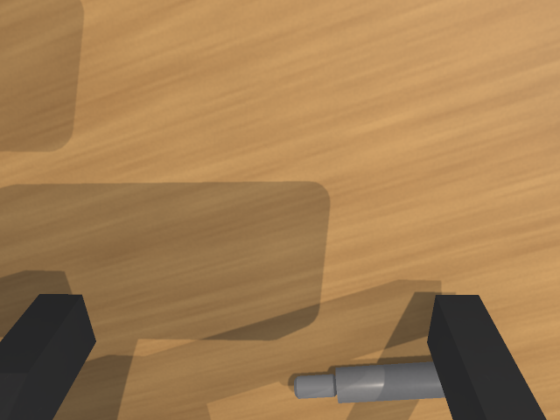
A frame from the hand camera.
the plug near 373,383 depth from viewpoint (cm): 10.8
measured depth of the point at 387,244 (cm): 10.4
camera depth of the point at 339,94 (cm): 9.5
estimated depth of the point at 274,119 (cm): 9.9
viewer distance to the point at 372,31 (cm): 9.1
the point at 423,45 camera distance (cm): 9.0
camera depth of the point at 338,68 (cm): 9.4
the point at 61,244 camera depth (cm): 11.4
